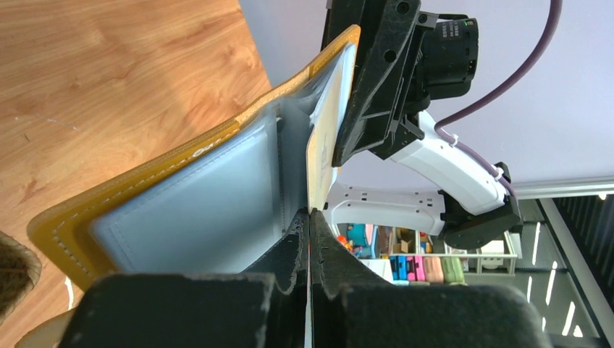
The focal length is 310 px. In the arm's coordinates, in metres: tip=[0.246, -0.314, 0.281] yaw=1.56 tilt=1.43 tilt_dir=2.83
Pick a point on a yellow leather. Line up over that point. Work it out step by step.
Yellow leather: at (58, 235)
Going straight down, the gripper lands at: (9, 243)
Error right in the image: about -0.092 m (measured parallel to the ground, though from here the point appears right of the landing spot)
Error up in the image: about -0.024 m (measured parallel to the ground, though from here the point appears above the landing spot)
Image right, in the arm's axes = (cos(yaw), sin(yaw)) = (cos(1.56), sin(1.56)) = (0.011, 1.000)
Image up, in the arm's axes = (-sin(yaw), cos(yaw)) = (-1.000, 0.011)
Move = error right * image right + error up * image up = -0.092 * (0.011, 1.000) + (-0.024) * (-1.000, 0.011) = (0.023, -0.092) m
Target = tip + move = (0.246, -0.314) + (0.023, -0.092) = (0.269, -0.406) m
Length of the move = sqrt(0.023^2 + (-0.092)^2) = 0.095 m
Lined up already (within 0.02 m)? 0.095 >= 0.02, so no
